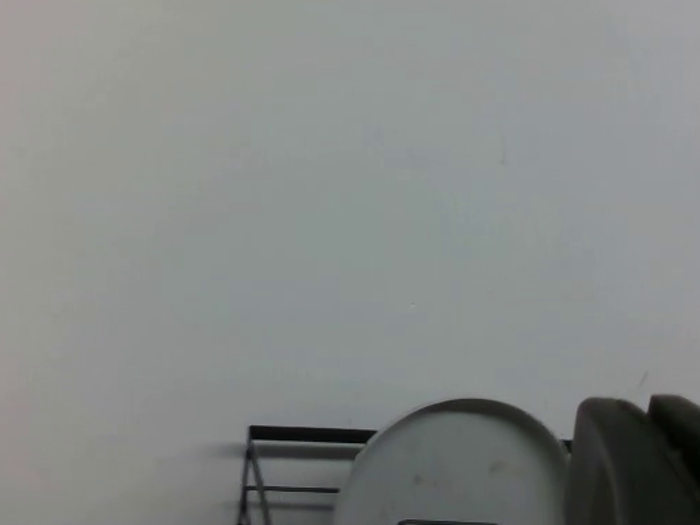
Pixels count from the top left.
1. Please tell me the depth of point (6, 107) as seen from the camera. Roughly is fine.
64 centimetres
2. From the camera, how far is point (556, 281)? Roughly is fine.
76 centimetres
3. Estimate how far from the lens point (171, 496) is. Roughly is fine.
74 centimetres
4. Estimate how far point (175, 108) lies from point (404, 461) in the physical scene. Roughly is fine.
33 centimetres
5. How far apart, point to point, are point (567, 10) and point (556, 281)? Roughly is fine.
23 centimetres
6. Point (404, 461) — depth? Roughly is fine.
66 centimetres
7. Estimate depth: point (233, 17). Roughly is fine.
65 centimetres
